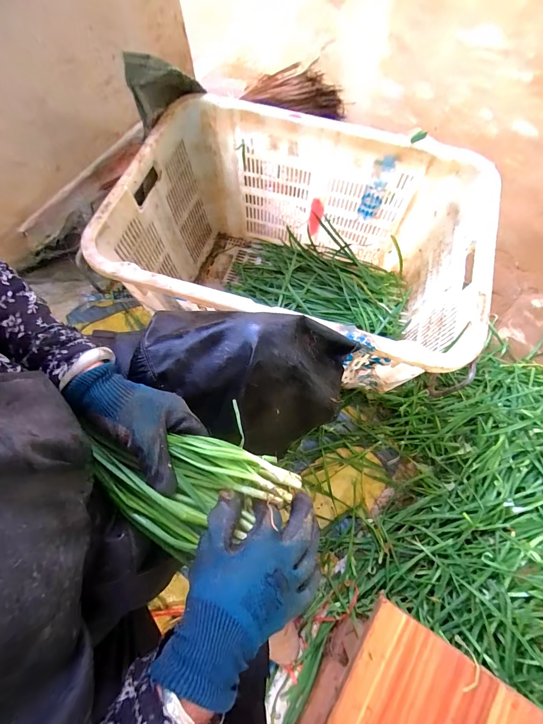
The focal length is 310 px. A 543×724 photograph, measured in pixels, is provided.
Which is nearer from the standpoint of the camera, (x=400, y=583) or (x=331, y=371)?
(x=331, y=371)

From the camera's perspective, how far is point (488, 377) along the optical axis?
822 millimetres

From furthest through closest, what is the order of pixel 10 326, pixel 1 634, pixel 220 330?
pixel 220 330, pixel 10 326, pixel 1 634

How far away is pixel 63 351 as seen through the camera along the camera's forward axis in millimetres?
285

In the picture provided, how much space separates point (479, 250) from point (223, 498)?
602 millimetres

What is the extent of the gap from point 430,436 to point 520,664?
41.8 cm

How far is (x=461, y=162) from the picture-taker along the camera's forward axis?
2.139ft

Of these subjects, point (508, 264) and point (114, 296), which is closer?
point (114, 296)

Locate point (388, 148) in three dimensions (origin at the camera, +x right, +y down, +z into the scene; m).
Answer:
(0.246, -0.449, 0.662)

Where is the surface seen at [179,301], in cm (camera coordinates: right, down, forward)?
(-17.5, -11.4, 59.8)

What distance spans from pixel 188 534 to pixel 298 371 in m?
0.225

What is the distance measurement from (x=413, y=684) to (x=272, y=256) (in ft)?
3.203

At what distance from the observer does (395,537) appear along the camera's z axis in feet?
2.309

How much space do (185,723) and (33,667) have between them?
0.342ft

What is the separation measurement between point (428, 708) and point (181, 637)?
0.397 m

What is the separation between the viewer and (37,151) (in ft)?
2.971

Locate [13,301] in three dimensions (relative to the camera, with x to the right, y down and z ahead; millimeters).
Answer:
(-239, -56, 291)

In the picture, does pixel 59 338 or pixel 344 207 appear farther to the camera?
pixel 344 207

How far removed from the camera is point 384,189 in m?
0.752

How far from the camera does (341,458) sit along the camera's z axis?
765 millimetres

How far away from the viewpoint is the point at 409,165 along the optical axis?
67.6 centimetres

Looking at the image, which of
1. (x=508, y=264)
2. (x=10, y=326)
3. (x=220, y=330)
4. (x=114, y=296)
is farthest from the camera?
(x=508, y=264)

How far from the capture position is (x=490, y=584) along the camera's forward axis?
0.595m
